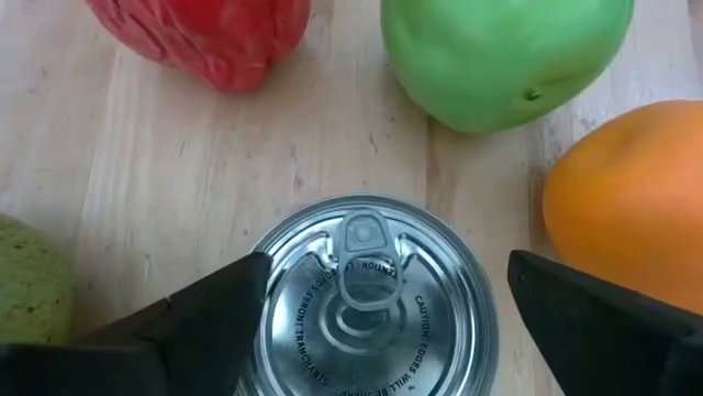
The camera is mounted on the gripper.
To crop away whatever lies beyond the red pepper at pixel (210, 34), on the side opposite the green apple at pixel (505, 55), which edge of the image would you trim, left or right? left
Someone behind the camera is looking at the red pepper at pixel (210, 34). Which way should they turn their head to see the small silver can at pixel (363, 303), right or left? right
Cropping slivers off the image's upper edge, which object is lost sooner, the green apple at pixel (505, 55) or the small silver can at pixel (363, 303)? the green apple
Suppose a bug flipped the camera feed horizontally. Would the small silver can at pixel (363, 303) then show up to the right or left of the green apple at pixel (505, 55)? right
